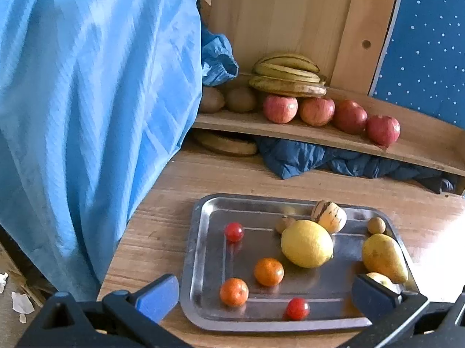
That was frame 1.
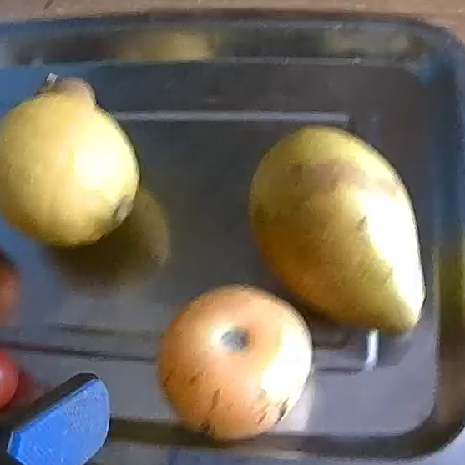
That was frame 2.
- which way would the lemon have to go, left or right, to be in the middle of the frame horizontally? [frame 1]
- Left
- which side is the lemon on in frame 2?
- Left
